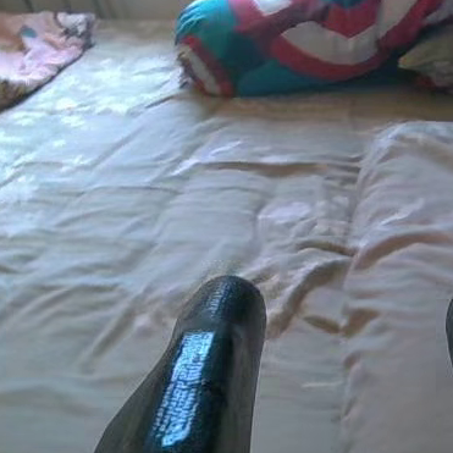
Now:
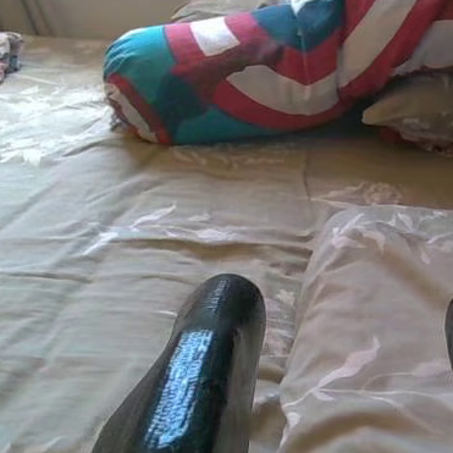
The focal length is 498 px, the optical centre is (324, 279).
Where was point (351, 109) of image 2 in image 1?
[388, 58]
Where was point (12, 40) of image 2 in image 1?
[88, 20]
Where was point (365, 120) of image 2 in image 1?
[401, 65]
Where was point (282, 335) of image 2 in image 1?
[342, 224]
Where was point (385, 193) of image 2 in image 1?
hidden
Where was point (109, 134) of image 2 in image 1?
[179, 91]
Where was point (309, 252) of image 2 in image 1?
[358, 169]
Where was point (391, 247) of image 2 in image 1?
[429, 141]
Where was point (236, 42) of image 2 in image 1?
[289, 2]
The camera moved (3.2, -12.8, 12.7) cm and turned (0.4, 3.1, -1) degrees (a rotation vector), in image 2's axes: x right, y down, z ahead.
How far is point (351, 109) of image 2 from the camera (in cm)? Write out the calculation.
In image 1: (388, 58)
Lens distortion: small
Without the rotation = (388, 58) rotated by (-0.4, -3.1, 1) degrees = (364, 64)
Disparity in y = 64 - 109 = -45 px
Pixels from centre = 64 - 279 = -215 px
Depth = (focal length * move down - pixels from centre * move ahead) / disparity = (498 * (-12.8) - (-215) * 12.7) / (-45) = (-6374.4 - (-2730.5)) / (-45) = -3643.9 / (-45) = 81.0 cm
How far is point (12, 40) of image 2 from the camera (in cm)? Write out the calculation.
In image 1: (88, 20)
Lens distortion: too large to triangulate
Depth by eye ≈ 103.0 cm
